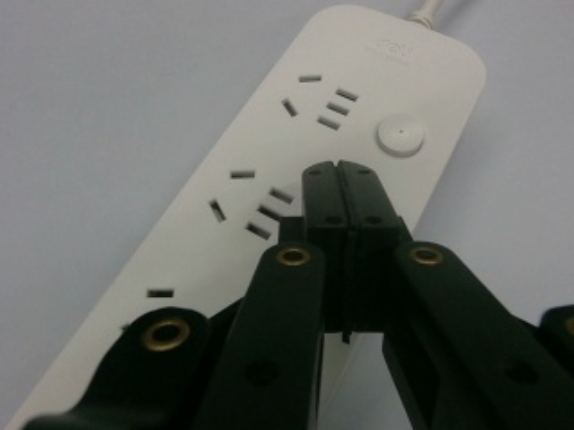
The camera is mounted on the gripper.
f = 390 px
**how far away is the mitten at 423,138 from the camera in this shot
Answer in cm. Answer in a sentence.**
I can't find the mitten in this picture.

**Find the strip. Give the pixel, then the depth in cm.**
225,189, 11.8 cm

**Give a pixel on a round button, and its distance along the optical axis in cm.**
399,137, 12.0 cm

